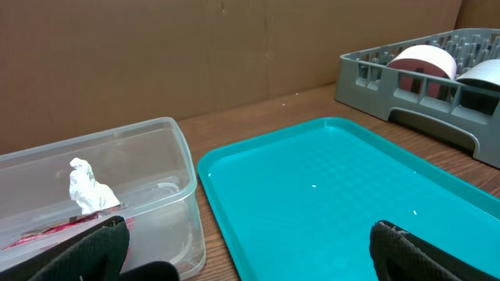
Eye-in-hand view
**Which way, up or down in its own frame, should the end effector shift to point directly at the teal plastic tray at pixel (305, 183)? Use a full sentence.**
In gripper coordinates, pointing straight at the teal plastic tray at pixel (305, 183) requires the gripper to move down.

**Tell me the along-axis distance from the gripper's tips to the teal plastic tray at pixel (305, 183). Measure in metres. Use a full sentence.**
The along-axis distance from the fingertips to the teal plastic tray at pixel (305, 183) works out to 0.230 metres.

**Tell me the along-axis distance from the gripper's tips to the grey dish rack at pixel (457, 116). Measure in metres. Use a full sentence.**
The along-axis distance from the fingertips to the grey dish rack at pixel (457, 116) works out to 0.296 metres.

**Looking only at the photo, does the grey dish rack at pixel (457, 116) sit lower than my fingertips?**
No.

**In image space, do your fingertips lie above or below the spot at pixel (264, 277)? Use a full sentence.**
In the shot, the fingertips are above the spot at pixel (264, 277).

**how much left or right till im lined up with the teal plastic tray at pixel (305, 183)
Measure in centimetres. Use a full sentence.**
Seen from the wrist camera, the teal plastic tray at pixel (305, 183) is offset from the fingertips by 7.8 centimetres right.

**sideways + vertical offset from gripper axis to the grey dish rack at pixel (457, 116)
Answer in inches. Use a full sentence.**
To line the gripper up with the grey dish rack at pixel (457, 116) in its own frame, it should move 12.6 inches right and 2.5 inches down.

